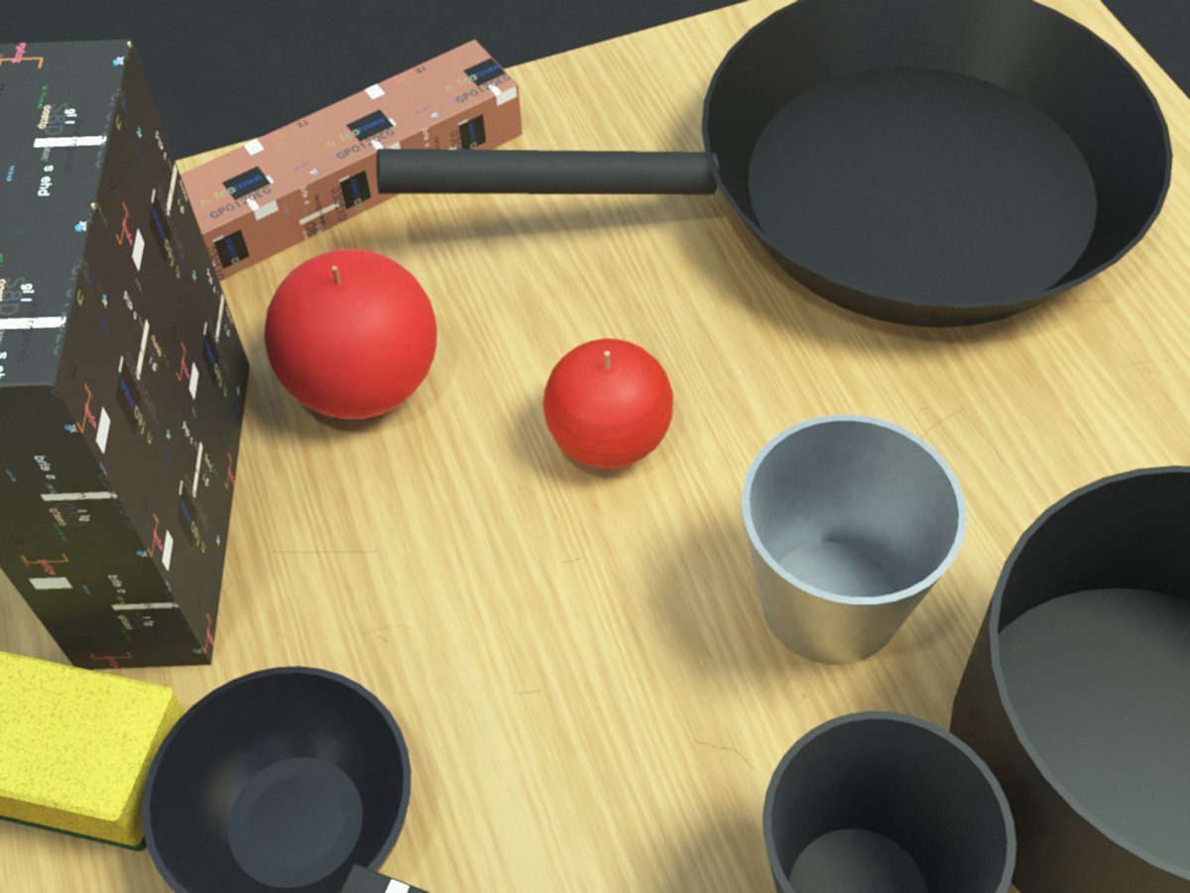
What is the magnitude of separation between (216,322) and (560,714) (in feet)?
0.783

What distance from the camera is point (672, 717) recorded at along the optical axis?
614 millimetres

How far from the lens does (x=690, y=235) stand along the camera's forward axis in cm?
76.7

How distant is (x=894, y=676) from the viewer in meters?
0.622

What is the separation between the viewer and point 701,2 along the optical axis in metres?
1.795

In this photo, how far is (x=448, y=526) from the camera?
669 mm

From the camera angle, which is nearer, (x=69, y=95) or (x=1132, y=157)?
(x=69, y=95)

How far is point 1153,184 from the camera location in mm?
728

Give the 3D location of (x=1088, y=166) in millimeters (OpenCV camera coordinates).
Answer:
(268, -152, 783)

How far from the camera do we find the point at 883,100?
32.10 inches

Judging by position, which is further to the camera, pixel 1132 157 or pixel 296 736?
pixel 1132 157

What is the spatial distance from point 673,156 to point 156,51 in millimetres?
1231

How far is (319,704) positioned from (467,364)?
7.90 inches

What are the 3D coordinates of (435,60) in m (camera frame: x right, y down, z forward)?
(-0.088, -0.213, 0.793)

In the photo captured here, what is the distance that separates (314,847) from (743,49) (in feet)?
1.547

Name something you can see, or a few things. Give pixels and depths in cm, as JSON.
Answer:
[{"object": "cup", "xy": [848, 533], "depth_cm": 64.9}, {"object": "box", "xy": [109, 367], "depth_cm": 51.3}]

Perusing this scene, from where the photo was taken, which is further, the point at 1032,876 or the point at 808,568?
the point at 808,568

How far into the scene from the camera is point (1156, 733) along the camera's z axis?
0.601 m
